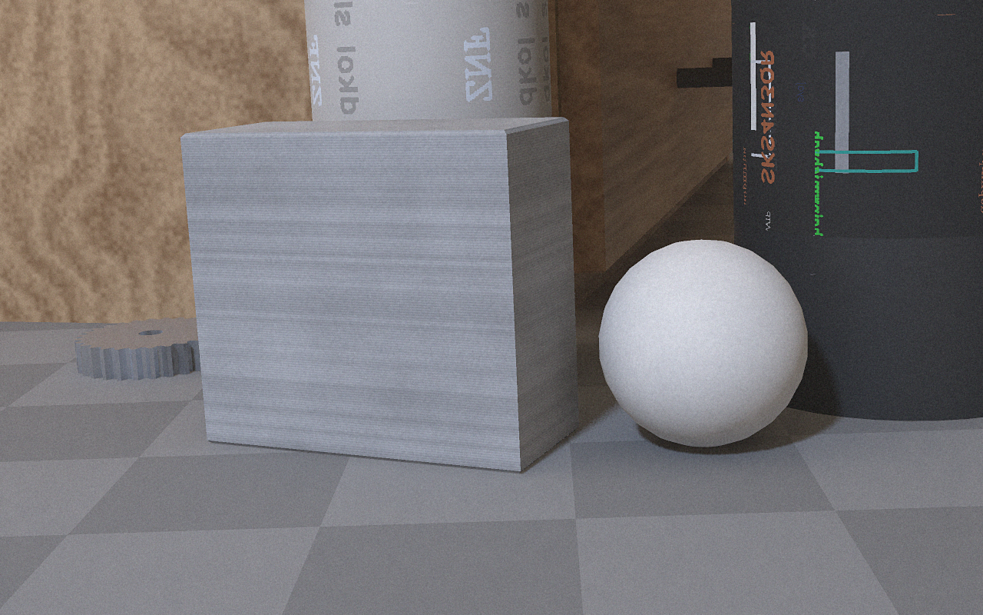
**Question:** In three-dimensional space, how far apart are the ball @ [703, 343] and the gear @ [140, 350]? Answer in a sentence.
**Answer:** The estimated distance from the gear @ [140, 350] to the ball @ [703, 343] is 16.8cm.

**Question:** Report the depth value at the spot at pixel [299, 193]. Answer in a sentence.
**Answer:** The spot at pixel [299, 193] lies at roughly 28.6cm from the camera.

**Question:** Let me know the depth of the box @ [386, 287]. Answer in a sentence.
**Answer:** The box @ [386, 287] appears at a camera distance of 28.2cm.

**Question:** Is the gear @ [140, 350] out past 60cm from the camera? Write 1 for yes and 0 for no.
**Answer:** 0

